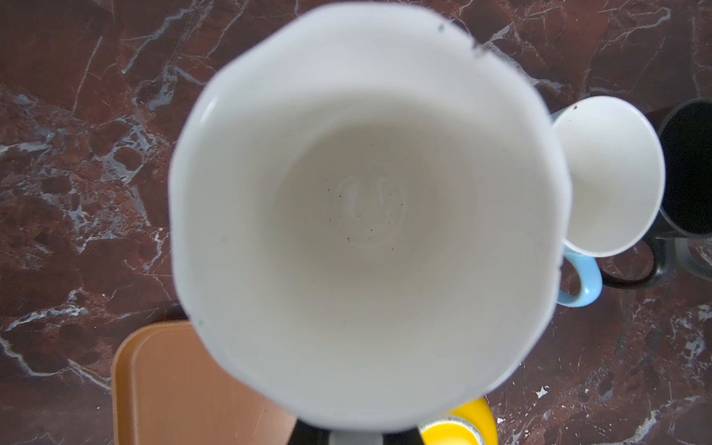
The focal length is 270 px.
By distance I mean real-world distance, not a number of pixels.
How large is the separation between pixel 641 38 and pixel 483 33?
172mm

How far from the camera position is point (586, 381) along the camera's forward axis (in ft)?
0.88

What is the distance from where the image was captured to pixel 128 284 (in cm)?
21.3

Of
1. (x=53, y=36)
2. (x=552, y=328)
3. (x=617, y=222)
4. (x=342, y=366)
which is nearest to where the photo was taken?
(x=342, y=366)

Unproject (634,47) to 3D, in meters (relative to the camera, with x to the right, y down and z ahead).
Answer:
(0.280, -0.164, 0.267)

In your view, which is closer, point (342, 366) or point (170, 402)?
point (342, 366)

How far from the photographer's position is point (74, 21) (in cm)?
20.5

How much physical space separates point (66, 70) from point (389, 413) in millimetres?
309

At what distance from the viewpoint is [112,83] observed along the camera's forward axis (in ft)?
0.69

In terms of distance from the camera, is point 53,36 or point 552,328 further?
point 552,328

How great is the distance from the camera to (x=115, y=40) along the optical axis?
20.9 cm

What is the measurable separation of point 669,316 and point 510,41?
12.56 inches

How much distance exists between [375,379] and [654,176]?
0.654ft

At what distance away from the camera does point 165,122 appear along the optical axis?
0.21 metres

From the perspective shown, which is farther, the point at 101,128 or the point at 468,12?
the point at 468,12

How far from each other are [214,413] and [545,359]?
31.1cm

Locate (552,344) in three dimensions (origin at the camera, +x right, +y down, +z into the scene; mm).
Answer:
(198, 115, 263)

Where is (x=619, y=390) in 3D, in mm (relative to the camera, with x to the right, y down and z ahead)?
(278, 165, 275)

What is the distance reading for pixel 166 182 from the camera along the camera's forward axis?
0.707 feet

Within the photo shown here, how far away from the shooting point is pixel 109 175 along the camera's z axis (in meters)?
0.21

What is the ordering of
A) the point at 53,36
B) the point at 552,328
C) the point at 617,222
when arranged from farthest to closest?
the point at 552,328 > the point at 53,36 > the point at 617,222

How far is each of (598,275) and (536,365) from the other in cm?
14.9

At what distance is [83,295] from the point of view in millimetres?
209
